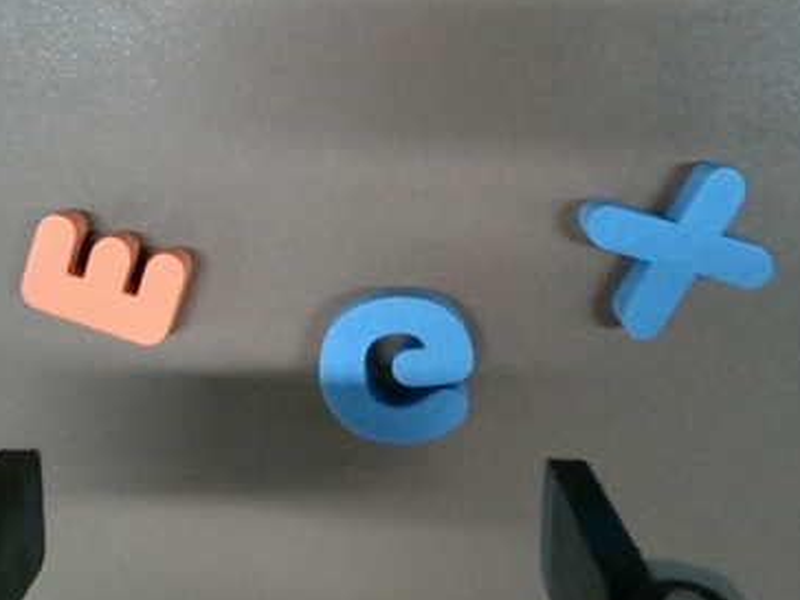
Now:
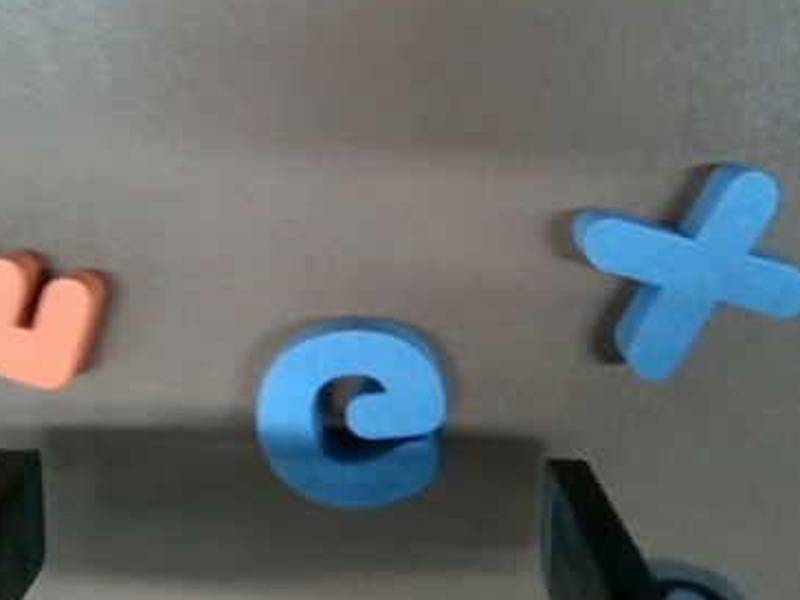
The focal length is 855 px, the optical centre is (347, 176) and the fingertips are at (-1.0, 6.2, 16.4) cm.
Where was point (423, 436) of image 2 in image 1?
[455, 384]
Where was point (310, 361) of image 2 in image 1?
[363, 323]
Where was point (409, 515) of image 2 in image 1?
[443, 452]
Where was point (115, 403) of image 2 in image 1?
[201, 356]
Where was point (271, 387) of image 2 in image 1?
[331, 345]
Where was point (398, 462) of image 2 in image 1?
[435, 406]
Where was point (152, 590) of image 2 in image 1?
[230, 512]
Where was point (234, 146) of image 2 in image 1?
[300, 146]
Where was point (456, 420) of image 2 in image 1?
[482, 371]
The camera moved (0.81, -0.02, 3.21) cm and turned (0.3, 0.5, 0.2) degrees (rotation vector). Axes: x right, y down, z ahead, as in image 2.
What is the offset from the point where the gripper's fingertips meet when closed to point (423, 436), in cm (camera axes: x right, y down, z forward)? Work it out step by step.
Match in image 1: (455, 384)
Lens distortion: small
Corrected for the turn = (455, 384) rotated by (-0.3, -0.5, -0.2) degrees = (448, 388)
Disparity in y = 388 - 436 = -48 px
Pixels from centre = 388 - 176 = 212 px
Depth = (focal length * move down - pixels from centre * move ahead) / disparity = (855 * (-0.02) - 212 * 3.21) / (-48) = (-17.1 - 680.52) / (-48) = -697.62 / (-48) = 14.5 cm
Right of the camera = (x - centre x) * depth / focal length = (423 - 347) * 14.5 / 855 = 1.3 cm
Down from the camera = (y - centre y) * depth / focal length = (436 - 176) * 14.5 / 855 = 4.4 cm
From the fingertips = (right, down, depth) - fingertips = (1.3, 4.4, 14.5) - (-1.0, 6.2, 16.4) = (2.3, -1.8, -1.9) cm
If I closed now, would that point be between the fingertips? no
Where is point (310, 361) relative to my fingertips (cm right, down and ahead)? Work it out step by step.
Match in image 1: (363, 323)
Lens distortion: small
Corrected for the turn = (363, 323) rotated by (-0.3, -0.5, -0.2) degrees = (356, 328)
Disparity in x = 356 - 310 = 46 px
Pixels from centre = 356 - 347 = 9 px
Depth = (focal length * move right - pixels from centre * move ahead) / disparity = (855 * 0.81 - 9 * 3.21) / 46 = (692.55 - 28.89) / 46 = 663.66 / 46 = 14.4 cm
Right of the camera = (x - centre x) * depth / focal length = (310 - 347) * 14.4 / 855 = -0.6 cm
Down from the camera = (y - centre y) * depth / focal length = (361 - 176) * 14.4 / 855 = 3.1 cm
From the fingertips = (right, down, depth) - fingertips = (-0.6, 3.1, 14.4) - (-1.0, 6.2, 16.4) = (0.4, -3.1, -2.0) cm
If I closed now, would that point be between the fingertips? no
